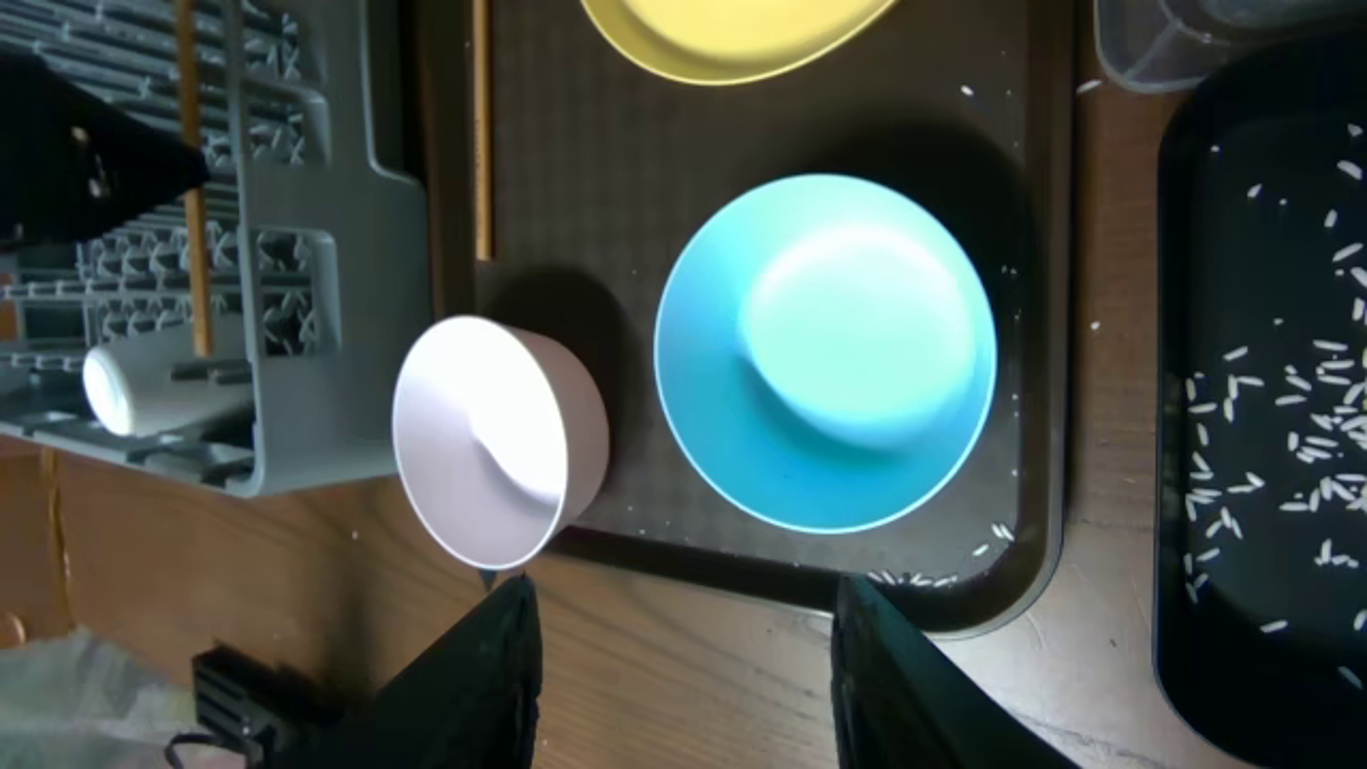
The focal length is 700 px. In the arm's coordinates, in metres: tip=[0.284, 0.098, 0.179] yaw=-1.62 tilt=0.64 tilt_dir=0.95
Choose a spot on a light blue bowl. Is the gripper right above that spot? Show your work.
Light blue bowl: at (827, 334)
Spot straight below the gripper: (938, 445)
Gap right in the picture ≈ -0.046 m
Gap up in the picture ≈ 0.036 m
Picture right, in the arm's axes = (cos(yaw), sin(yaw)) = (cos(-1.62), sin(-1.62)) = (-0.049, -0.999)
Picture up, in the arm's axes = (-sin(yaw), cos(yaw)) = (0.999, -0.049)
Move = gap right × picture right + gap up × picture up = -0.046 × (-0.049, -0.999) + 0.036 × (0.999, -0.049) = (0.038, 0.044) m
Target = tip + move = (0.284, 0.098) + (0.038, 0.044) = (0.322, 0.142) m
Length of the move = √(0.038² + 0.044²) = 0.058 m
Lined up (within 0.02 m)? 0.058 ≥ 0.02, so no
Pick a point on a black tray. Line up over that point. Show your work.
Black tray: at (1261, 693)
Spot straight below the gripper: (938, 445)
Gap right in the picture ≈ 0.093 m
Gap up in the picture ≈ -0.070 m
Picture right, in the arm's axes = (cos(yaw), sin(yaw)) = (cos(-1.62), sin(-1.62)) = (-0.049, -0.999)
Picture up, in the arm's axes = (-sin(yaw), cos(yaw)) = (0.999, -0.049)
Move = gap right × picture right + gap up × picture up = 0.093 × (-0.049, -0.999) + (-0.070) × (0.999, -0.049) = (-0.074, -0.089) m
Target = tip + move = (0.284, 0.098) + (-0.074, -0.089) = (0.210, 0.009) m
Length of the move = √((-0.074)² + (-0.089)²) = 0.116 m
Lined up to begin with (within 0.02 m)? 0.116 ≥ 0.02, so no
